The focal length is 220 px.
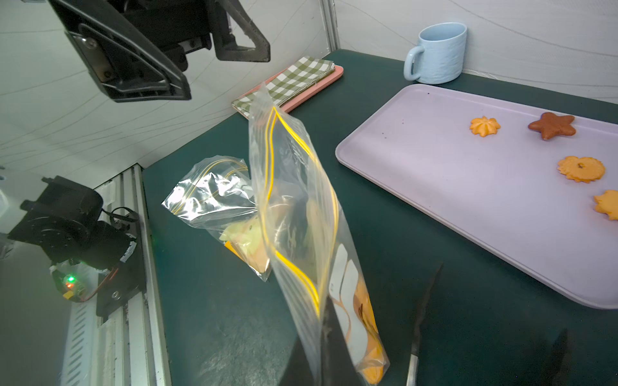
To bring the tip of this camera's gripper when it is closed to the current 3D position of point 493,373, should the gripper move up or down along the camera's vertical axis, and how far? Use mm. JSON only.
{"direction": "down", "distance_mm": 107}

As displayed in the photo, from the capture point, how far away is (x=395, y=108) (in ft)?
1.58

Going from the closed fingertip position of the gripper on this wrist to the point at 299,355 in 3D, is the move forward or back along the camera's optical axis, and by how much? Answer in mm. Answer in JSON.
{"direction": "back", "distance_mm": 29}

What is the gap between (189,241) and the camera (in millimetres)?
387

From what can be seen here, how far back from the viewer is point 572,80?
0.39 metres

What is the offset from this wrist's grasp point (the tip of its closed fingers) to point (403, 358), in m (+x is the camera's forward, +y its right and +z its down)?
(0.123, 0.086, 0.109)

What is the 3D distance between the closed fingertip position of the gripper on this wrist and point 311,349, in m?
0.03

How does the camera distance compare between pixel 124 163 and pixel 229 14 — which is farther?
pixel 124 163

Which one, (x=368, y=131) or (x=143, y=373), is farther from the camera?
(x=368, y=131)

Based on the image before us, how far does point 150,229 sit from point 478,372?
543 millimetres

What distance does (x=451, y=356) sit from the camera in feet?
0.69

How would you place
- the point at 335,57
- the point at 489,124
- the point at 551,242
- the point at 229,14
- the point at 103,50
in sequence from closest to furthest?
the point at 103,50
the point at 229,14
the point at 551,242
the point at 489,124
the point at 335,57

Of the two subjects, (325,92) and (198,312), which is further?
(325,92)

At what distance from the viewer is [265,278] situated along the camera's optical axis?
1.006 feet

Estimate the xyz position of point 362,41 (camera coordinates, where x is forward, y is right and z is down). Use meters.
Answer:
(0.723, 0.150, -0.455)

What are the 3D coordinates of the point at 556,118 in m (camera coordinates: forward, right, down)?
(0.337, 0.374, -0.101)

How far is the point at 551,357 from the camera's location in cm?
19.4

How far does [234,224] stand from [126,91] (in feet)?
0.75

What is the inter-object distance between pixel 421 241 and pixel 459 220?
0.191ft

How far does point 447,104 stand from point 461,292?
35.7 cm

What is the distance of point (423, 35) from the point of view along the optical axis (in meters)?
0.50

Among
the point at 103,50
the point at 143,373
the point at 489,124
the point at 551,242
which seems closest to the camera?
the point at 103,50

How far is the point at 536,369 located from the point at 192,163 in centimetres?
65.2

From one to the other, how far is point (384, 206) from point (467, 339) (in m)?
0.17

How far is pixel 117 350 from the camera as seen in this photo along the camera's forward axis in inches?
11.59

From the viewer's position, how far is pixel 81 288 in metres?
0.36

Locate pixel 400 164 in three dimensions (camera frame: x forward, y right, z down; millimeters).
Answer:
(376, 144, -38)
